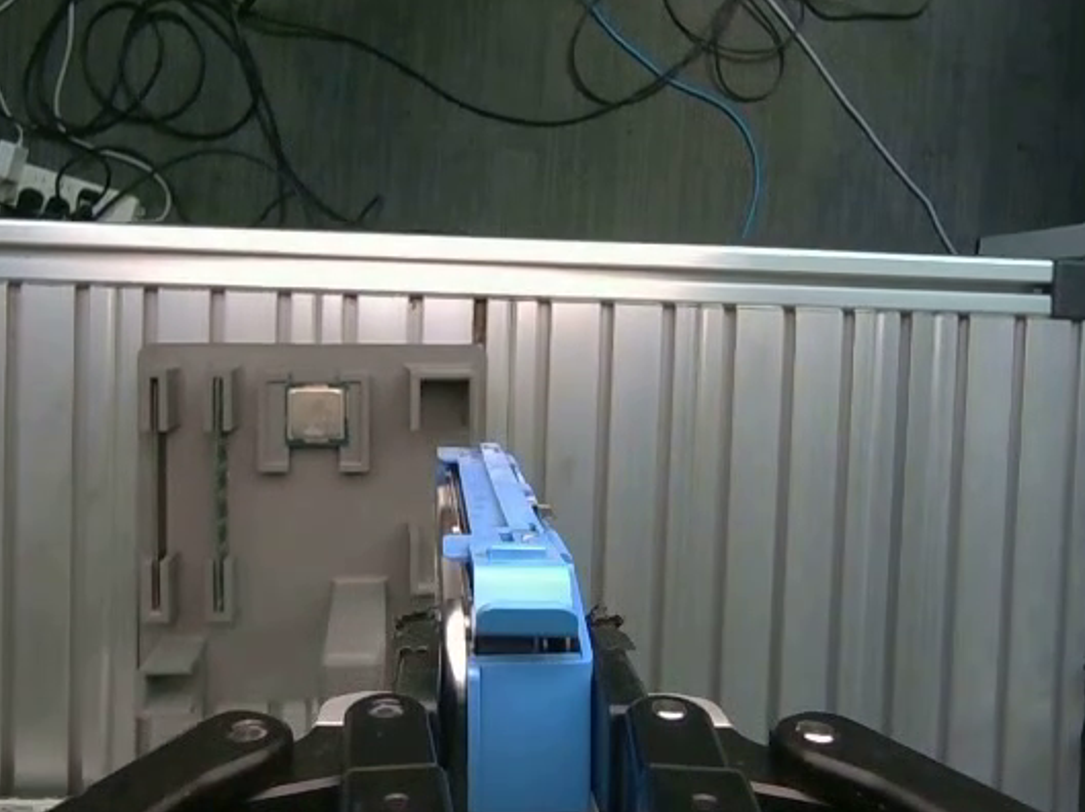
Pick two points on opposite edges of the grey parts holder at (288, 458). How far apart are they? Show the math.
Real span ~ 21.5 cm
Edges: (311, 347), (311, 700)
Span in pixels = 700 - 347 = 353 px
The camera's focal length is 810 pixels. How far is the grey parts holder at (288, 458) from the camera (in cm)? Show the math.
Distance = focal length * real span / span in pixels = 810 * 21.5 / 353 = 49.3 cm
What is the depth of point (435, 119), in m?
1.34
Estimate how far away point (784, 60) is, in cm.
138.8
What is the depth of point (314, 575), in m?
0.49
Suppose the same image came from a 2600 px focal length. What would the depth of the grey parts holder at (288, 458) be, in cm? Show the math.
Distance = focal length * real span / span in pixels = 2600 * 21.5 / 353 = 158.4 cm
